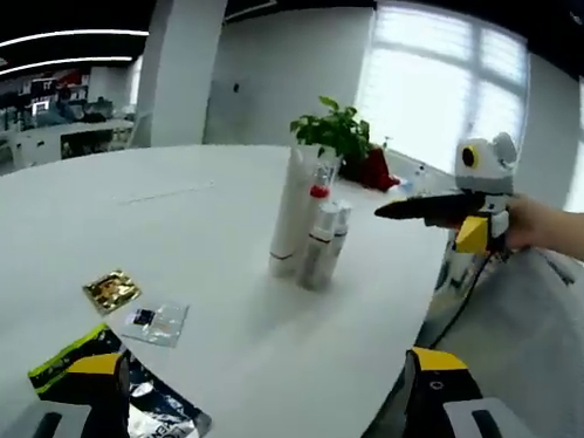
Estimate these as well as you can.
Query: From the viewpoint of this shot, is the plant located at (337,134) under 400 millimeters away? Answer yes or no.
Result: No
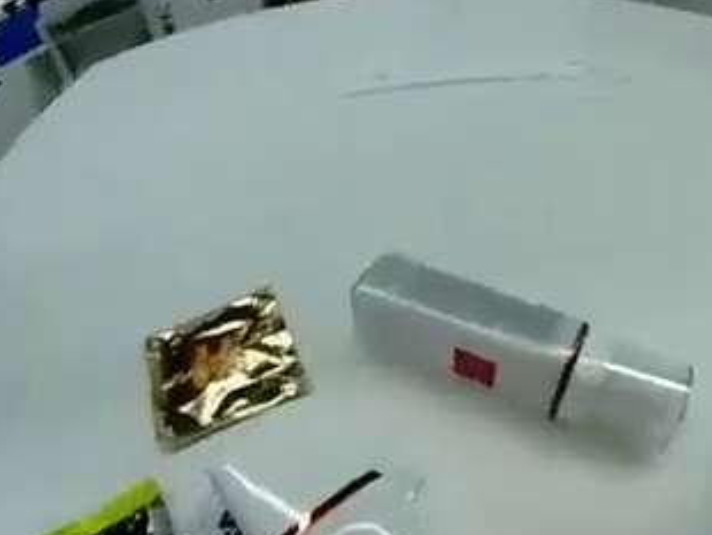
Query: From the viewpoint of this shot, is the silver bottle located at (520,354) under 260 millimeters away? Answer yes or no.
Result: Yes
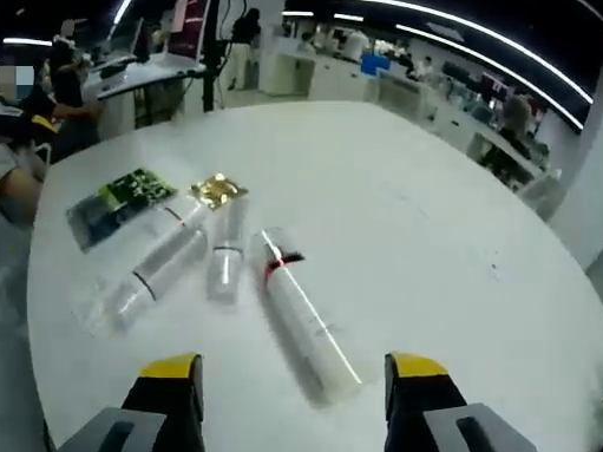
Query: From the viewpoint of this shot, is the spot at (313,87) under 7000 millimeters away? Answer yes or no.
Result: Yes
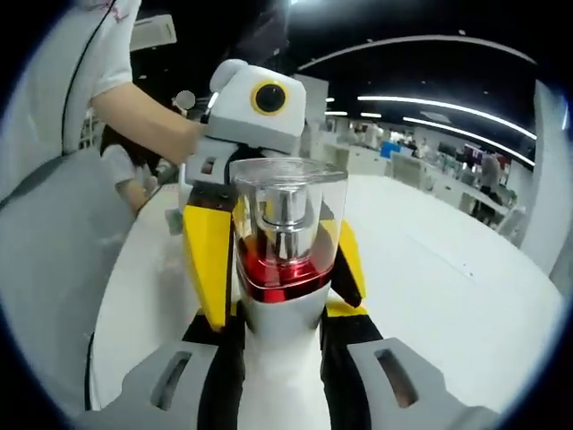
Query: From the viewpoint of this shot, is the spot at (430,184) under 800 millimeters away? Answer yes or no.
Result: No
